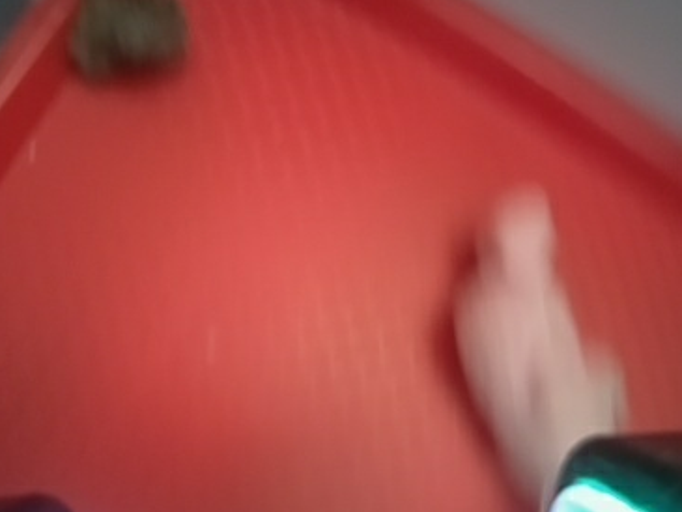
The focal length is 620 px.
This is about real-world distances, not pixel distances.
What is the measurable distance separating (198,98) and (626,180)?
157 mm

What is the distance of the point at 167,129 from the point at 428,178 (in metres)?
0.092

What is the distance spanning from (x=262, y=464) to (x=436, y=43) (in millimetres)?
160

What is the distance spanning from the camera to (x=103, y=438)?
190mm

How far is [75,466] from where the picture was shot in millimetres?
187

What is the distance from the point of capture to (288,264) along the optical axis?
210mm

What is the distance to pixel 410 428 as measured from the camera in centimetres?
20.1

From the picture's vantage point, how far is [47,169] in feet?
0.684

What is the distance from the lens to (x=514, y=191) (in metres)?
0.223

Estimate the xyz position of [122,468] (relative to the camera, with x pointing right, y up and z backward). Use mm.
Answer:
(-70, -67, -189)

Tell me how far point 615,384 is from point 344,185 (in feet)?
0.373

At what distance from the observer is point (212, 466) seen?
192 millimetres

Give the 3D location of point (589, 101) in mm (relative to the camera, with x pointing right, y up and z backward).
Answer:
(91, 57, -230)

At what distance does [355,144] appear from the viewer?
8.70 inches

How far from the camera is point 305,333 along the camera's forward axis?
0.205 meters

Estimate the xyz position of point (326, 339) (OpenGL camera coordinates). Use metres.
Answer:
(-0.005, -0.028, -0.205)

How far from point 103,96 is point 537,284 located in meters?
0.161

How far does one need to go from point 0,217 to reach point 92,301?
0.139ft
